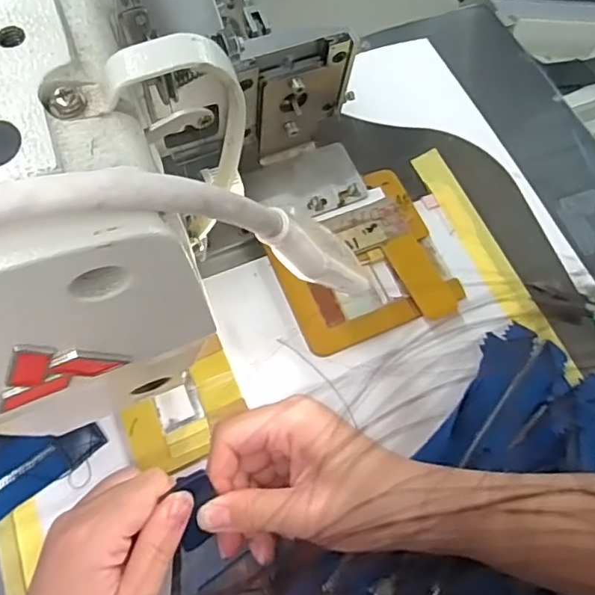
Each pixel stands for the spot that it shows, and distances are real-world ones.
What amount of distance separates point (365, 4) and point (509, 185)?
0.718 ft

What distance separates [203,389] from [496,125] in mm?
307

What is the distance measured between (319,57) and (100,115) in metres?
0.242

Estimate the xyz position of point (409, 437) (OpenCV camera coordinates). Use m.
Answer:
(0.067, 0.082, 0.372)

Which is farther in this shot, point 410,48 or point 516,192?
point 410,48

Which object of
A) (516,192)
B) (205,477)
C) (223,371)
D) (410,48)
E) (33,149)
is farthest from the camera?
(410,48)

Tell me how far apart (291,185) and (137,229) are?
290 millimetres

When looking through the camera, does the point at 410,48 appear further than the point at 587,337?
Yes

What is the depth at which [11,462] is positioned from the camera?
336 millimetres

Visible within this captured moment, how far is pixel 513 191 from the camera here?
42.9cm

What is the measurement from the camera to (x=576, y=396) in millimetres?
375

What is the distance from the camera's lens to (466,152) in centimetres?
43.8

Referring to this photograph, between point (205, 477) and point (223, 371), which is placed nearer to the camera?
point (205, 477)

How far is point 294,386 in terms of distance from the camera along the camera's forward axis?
0.369 metres

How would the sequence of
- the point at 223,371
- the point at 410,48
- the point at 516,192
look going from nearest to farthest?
the point at 223,371
the point at 516,192
the point at 410,48

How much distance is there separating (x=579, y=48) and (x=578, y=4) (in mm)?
55

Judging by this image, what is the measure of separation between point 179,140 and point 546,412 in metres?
0.291

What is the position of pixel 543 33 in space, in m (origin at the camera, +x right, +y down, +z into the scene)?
(0.282, -0.306, 0.623)

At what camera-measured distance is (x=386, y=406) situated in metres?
0.375

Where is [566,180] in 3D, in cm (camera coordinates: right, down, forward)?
(20.7, -9.4, 44.2)

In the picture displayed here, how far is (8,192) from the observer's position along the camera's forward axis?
10.2 centimetres

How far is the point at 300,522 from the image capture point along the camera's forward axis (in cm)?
29.7

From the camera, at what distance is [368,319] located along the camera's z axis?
1.266ft
